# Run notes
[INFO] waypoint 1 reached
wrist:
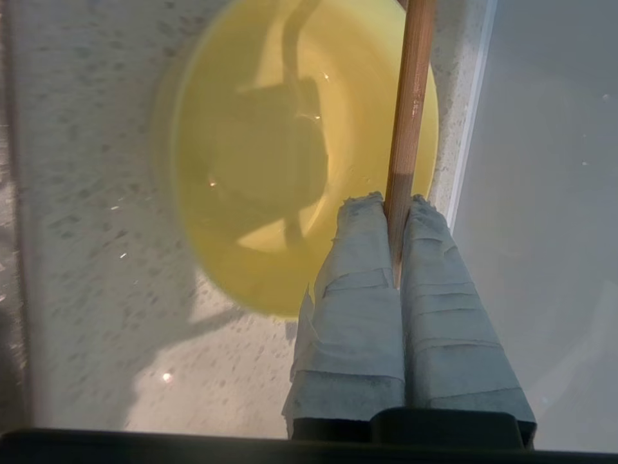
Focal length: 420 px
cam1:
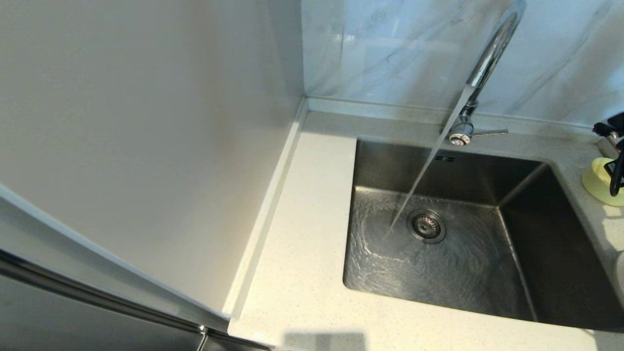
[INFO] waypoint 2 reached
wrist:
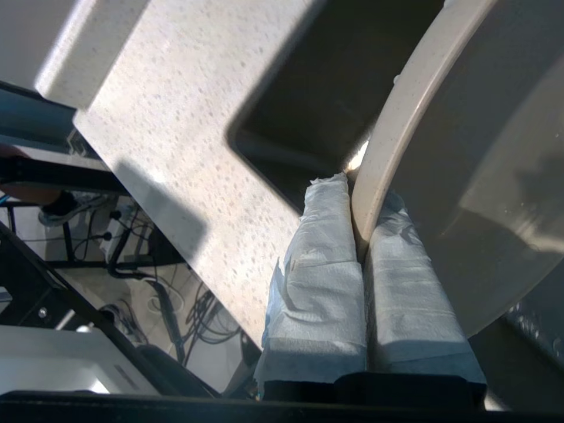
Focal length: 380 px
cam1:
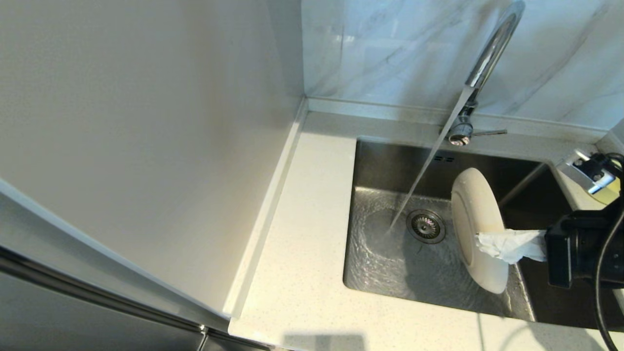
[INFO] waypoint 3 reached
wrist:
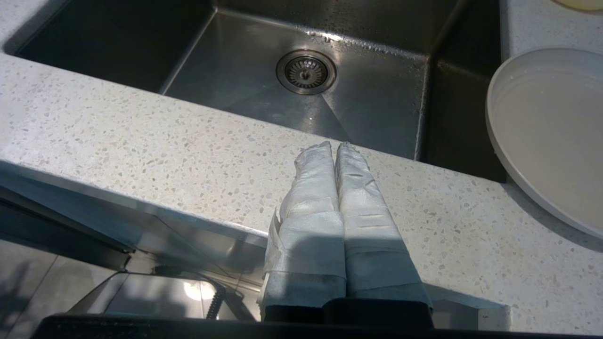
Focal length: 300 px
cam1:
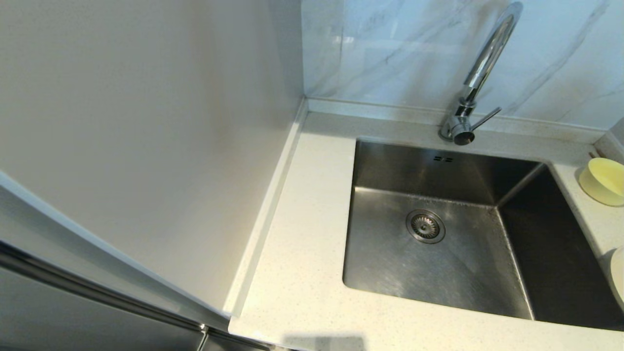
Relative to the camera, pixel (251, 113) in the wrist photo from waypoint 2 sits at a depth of 32.8 cm.
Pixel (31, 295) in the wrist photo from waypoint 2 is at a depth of 53.1 cm.
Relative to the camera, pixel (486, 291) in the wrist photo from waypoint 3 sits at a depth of 21.1 cm.
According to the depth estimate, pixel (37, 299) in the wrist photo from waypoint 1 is 15.3 cm from the camera.
